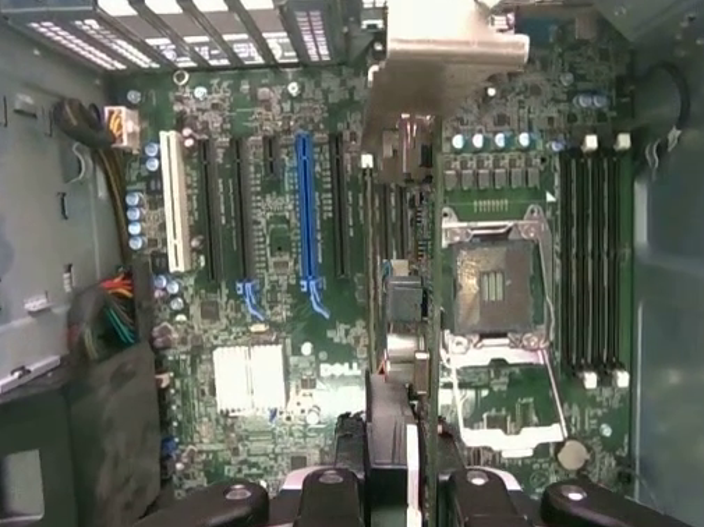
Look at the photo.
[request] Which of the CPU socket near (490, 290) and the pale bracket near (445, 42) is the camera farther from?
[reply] the CPU socket
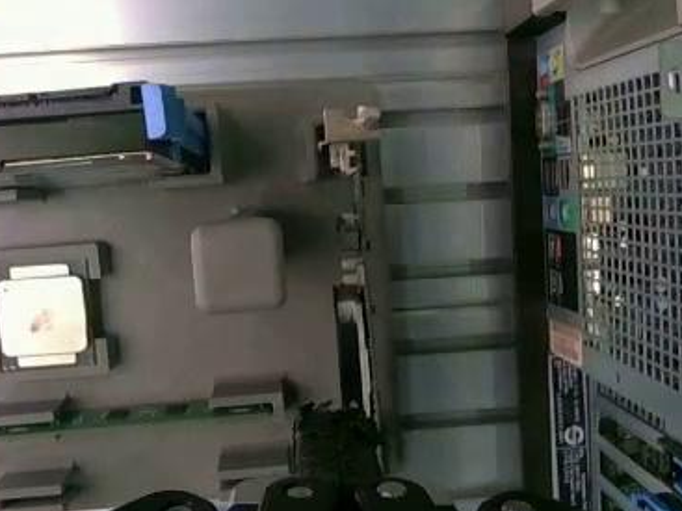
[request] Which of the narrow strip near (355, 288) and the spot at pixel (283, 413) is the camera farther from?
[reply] the spot at pixel (283, 413)
